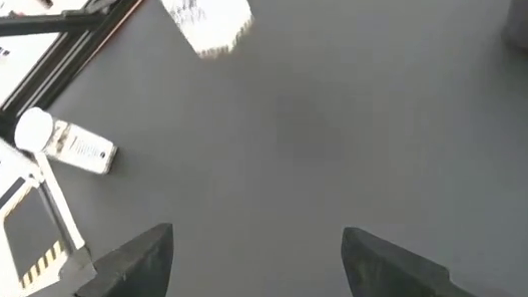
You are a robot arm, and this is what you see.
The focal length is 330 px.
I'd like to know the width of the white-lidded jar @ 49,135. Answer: 4.3 centimetres
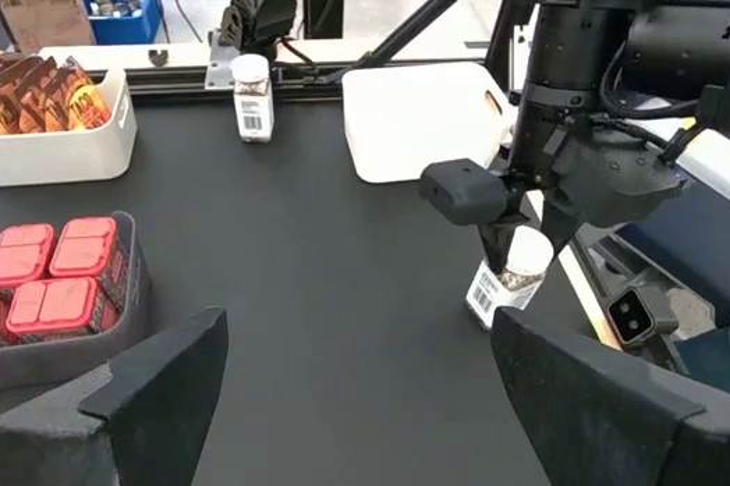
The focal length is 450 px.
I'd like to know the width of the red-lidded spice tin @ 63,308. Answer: 5.0 centimetres
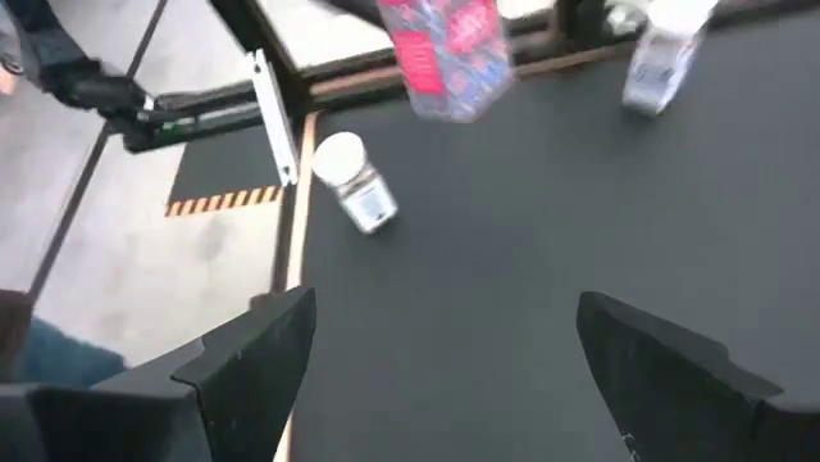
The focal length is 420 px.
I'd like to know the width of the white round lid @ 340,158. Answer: 4.9 centimetres
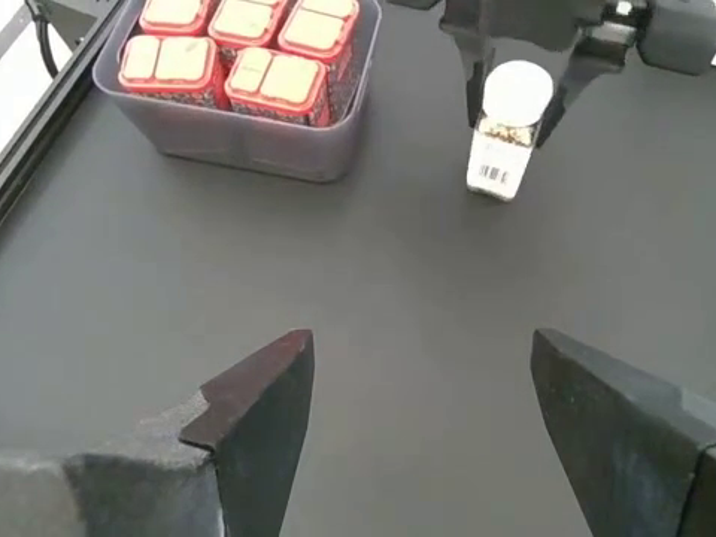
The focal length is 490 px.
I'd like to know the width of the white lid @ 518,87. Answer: 4.1 centimetres
